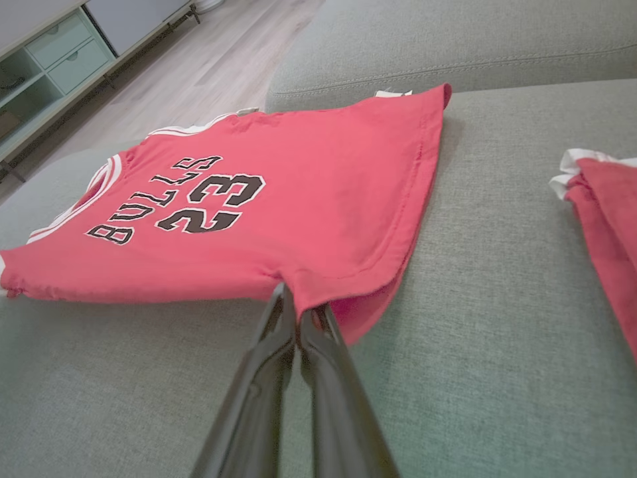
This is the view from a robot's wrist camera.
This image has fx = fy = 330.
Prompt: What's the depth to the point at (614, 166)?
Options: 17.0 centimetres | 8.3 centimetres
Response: 17.0 centimetres

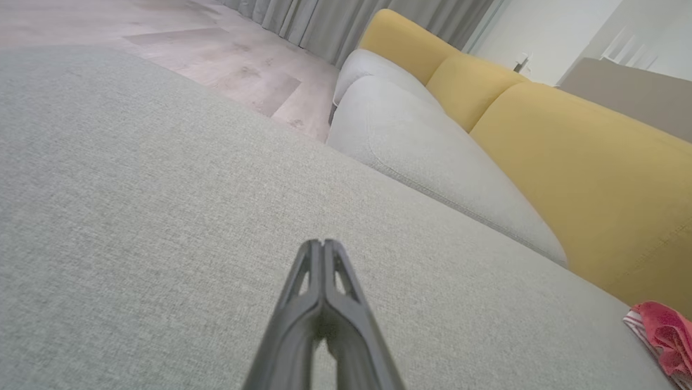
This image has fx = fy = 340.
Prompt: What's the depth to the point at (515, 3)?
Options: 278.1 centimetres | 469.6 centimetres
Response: 278.1 centimetres

